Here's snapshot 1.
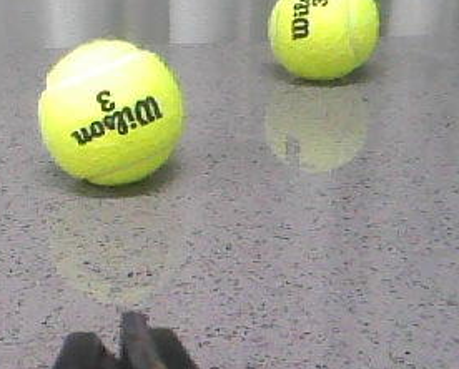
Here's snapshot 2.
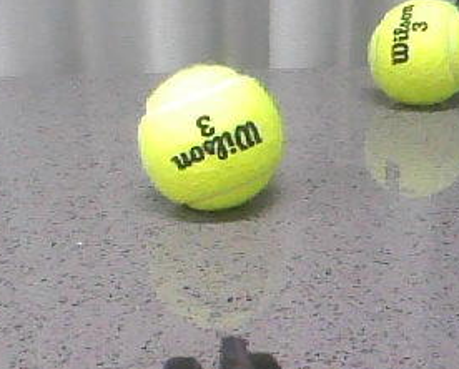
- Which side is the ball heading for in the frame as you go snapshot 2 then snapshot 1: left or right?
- left
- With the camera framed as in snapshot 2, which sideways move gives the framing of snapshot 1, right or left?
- right
